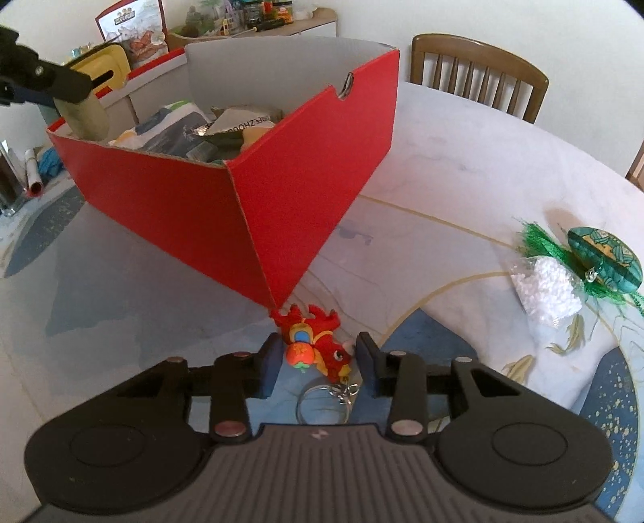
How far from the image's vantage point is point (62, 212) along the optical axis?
26.6 cm

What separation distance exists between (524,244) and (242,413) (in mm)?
245

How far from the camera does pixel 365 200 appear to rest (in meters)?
0.241

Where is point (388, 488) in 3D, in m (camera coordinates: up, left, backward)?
(-0.037, -0.011, -0.039)

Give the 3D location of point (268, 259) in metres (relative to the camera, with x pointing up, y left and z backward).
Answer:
(0.004, 0.025, -0.148)

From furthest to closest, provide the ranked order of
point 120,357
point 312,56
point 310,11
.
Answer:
point 310,11 > point 312,56 > point 120,357

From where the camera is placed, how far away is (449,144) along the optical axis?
29.3 cm

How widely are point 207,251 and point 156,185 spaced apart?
50 millimetres

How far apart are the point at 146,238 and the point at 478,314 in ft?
0.846

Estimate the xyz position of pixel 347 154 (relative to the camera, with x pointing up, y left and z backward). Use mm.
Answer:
(76, -19, -191)

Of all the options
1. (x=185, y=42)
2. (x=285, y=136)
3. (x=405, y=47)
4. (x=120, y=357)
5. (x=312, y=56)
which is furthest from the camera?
(x=405, y=47)

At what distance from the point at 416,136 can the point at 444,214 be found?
125mm

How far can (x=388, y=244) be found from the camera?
213 millimetres

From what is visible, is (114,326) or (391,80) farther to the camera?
(391,80)

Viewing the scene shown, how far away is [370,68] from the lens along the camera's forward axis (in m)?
0.168

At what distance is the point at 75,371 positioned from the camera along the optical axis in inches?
6.23

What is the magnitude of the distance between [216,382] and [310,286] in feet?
0.411

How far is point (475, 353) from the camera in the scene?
162 mm

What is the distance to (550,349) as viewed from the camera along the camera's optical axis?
0.156m

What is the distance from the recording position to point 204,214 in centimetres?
12.9

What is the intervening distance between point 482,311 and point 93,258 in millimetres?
319

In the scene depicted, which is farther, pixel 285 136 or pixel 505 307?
pixel 505 307

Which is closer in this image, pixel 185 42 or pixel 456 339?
pixel 456 339
